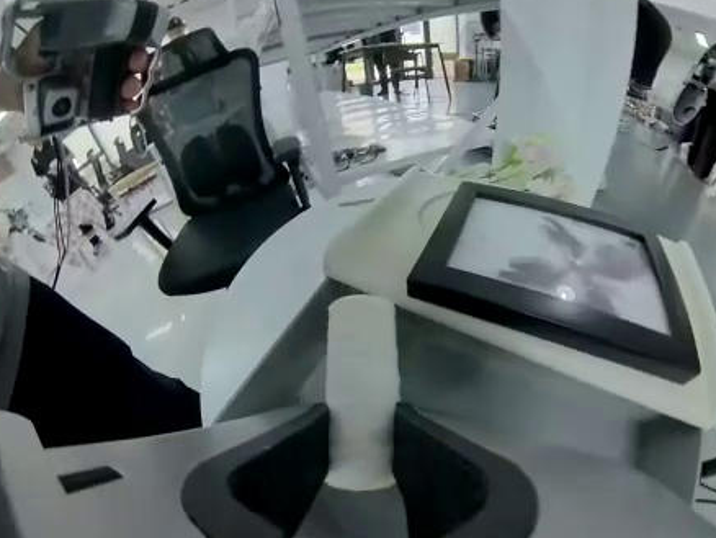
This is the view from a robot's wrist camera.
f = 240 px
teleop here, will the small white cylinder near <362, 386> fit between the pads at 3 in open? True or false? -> True.
